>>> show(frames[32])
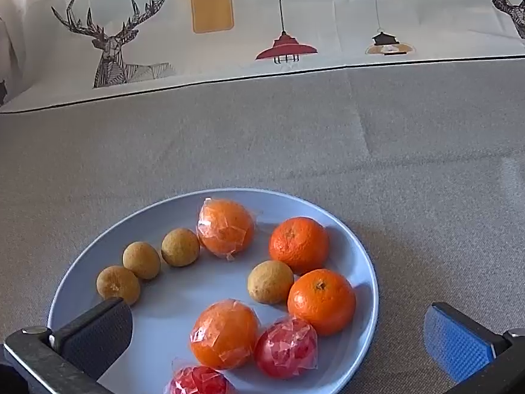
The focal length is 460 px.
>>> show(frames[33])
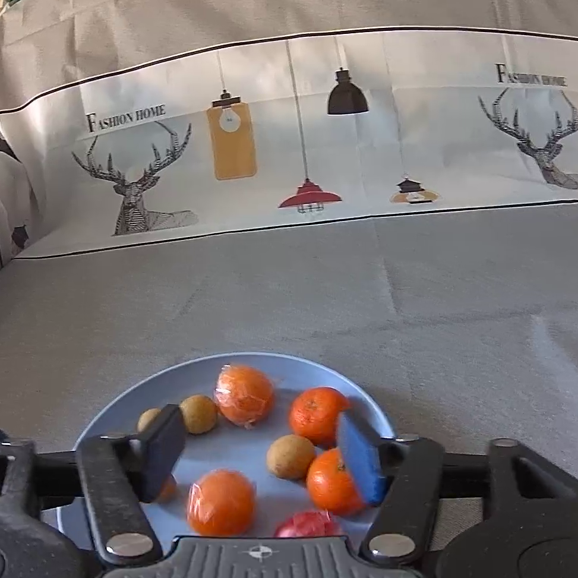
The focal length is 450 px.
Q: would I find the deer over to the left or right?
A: Right.
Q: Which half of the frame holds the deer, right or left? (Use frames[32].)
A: Left.
